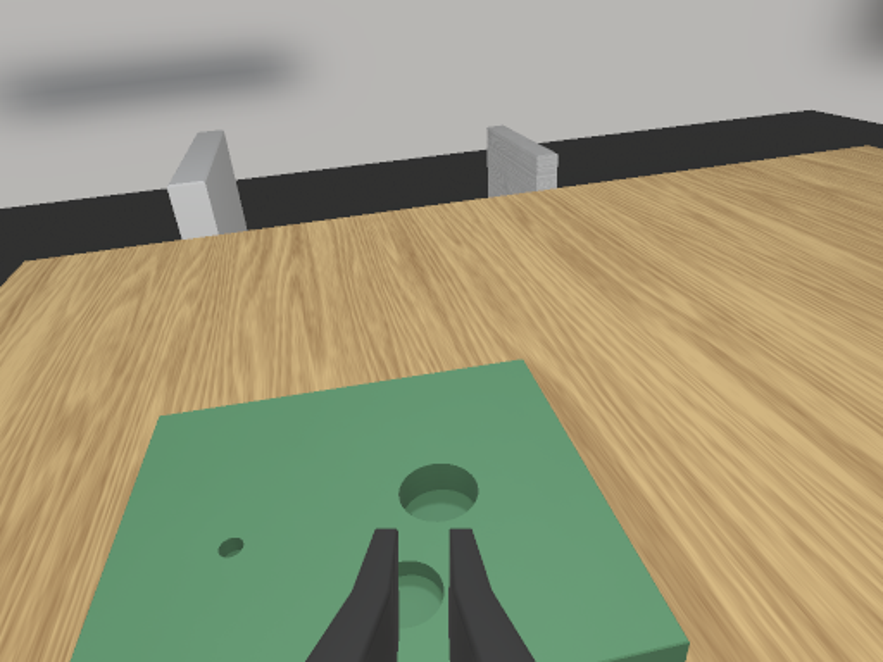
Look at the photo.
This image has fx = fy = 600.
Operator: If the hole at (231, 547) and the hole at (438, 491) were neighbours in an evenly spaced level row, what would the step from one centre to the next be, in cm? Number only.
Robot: 8.5
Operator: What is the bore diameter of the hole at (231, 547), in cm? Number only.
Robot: 1.0
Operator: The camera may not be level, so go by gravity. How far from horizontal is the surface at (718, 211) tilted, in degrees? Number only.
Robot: 0
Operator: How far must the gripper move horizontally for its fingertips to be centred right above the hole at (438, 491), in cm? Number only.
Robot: 10.9
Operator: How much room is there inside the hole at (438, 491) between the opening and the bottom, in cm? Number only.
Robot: 1.6
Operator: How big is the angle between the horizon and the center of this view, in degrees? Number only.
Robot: 30
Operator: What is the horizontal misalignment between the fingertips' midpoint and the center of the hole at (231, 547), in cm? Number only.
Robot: 11.9
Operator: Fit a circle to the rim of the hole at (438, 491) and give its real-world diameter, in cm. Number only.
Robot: 3.4
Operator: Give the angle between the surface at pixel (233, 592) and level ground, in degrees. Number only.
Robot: 0
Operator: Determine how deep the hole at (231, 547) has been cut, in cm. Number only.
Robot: 0.7
